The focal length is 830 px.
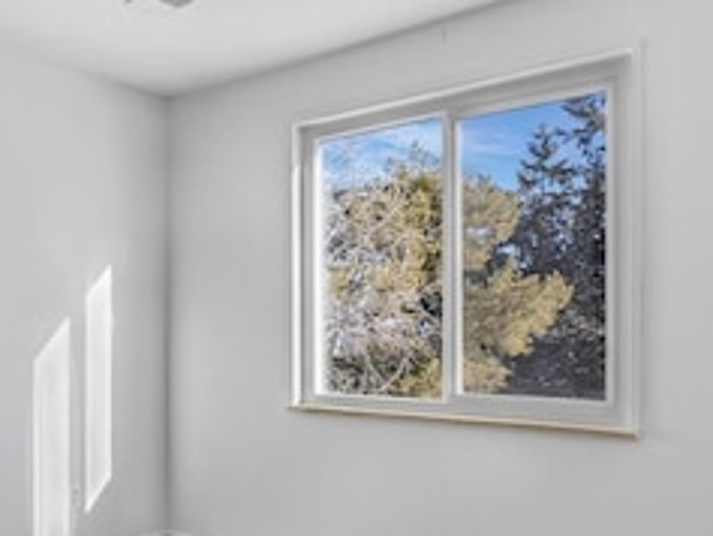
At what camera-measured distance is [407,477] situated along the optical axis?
12.0ft

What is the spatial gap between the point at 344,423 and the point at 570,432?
1.00 meters

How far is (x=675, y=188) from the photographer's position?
3175mm

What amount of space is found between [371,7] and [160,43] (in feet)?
3.05

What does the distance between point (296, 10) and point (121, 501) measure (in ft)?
8.25

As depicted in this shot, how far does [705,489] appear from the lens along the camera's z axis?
10.0 feet

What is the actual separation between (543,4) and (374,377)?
1.67m

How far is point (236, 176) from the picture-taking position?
425 centimetres

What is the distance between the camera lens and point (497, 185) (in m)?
3.62

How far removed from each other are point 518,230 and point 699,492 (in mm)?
1120

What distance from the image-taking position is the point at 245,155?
423 centimetres

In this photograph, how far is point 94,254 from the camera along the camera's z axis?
157 inches

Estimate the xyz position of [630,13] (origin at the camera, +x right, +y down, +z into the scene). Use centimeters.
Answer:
(89, -88, 327)

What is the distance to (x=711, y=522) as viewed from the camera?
305 centimetres

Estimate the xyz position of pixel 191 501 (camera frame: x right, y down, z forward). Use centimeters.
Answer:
(-89, 124, 430)

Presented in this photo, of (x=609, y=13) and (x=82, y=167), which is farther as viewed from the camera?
(x=82, y=167)

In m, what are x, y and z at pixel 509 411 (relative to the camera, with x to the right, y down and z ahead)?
(0.56, 0.57, 3.52)

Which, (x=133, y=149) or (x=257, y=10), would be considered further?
(x=133, y=149)

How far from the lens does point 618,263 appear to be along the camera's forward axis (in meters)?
3.29

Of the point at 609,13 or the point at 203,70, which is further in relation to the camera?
the point at 203,70

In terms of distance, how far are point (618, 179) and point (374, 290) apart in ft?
3.68
